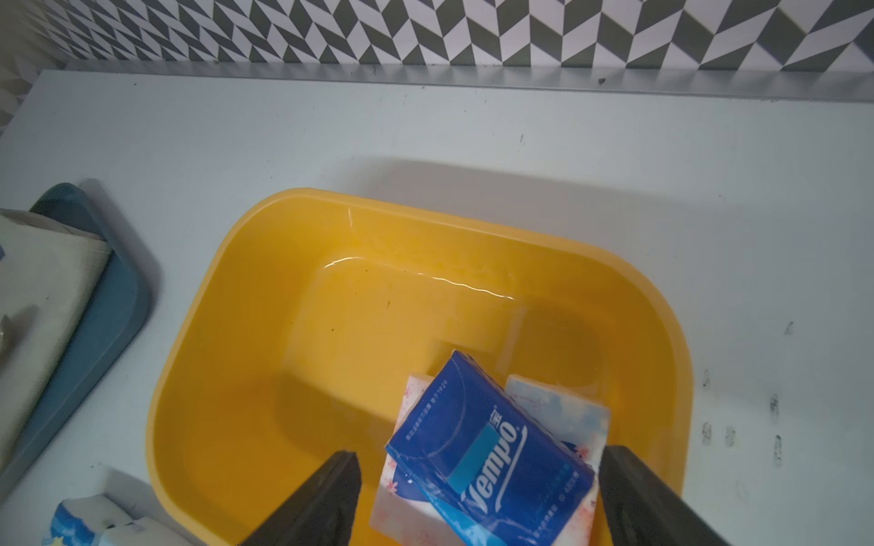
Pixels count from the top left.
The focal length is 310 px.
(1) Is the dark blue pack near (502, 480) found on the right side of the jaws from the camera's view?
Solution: yes
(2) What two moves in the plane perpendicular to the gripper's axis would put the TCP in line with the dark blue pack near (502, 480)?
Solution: right 1.8 centimetres / down 3.9 centimetres
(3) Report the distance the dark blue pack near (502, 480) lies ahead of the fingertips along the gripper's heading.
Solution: 1.8 centimetres
